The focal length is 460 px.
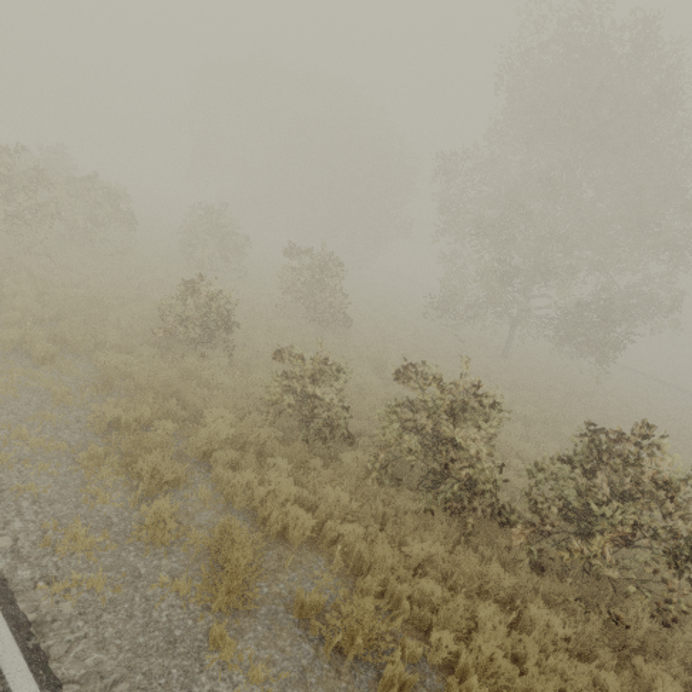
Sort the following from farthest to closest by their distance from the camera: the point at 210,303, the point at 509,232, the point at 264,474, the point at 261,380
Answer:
the point at 509,232
the point at 210,303
the point at 261,380
the point at 264,474

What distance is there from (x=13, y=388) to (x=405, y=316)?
74.6 feet

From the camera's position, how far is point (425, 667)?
5.40 m

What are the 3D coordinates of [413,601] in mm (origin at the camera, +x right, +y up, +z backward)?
(990, -3694, -6450)

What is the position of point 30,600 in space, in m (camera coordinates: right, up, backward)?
(-3.24, -2.63, -4.87)

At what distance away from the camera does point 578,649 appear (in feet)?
20.8

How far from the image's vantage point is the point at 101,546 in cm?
583

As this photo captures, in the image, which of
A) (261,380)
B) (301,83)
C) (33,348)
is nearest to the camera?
(33,348)

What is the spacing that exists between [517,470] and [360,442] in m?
4.85

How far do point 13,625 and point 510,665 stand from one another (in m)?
5.35

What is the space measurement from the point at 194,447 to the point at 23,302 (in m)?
6.57

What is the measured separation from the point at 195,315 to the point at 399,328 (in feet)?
46.8

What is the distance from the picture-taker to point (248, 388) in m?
11.4

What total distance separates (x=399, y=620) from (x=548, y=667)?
2.42m

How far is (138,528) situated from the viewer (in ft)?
20.3

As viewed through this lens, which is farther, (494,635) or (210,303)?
(210,303)

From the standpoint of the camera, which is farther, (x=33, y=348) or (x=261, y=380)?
(x=261, y=380)

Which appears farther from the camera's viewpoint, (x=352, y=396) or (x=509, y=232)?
(x=509, y=232)

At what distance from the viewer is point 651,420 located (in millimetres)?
21680

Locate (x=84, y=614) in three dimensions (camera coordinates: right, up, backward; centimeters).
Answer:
(-273, -283, -492)
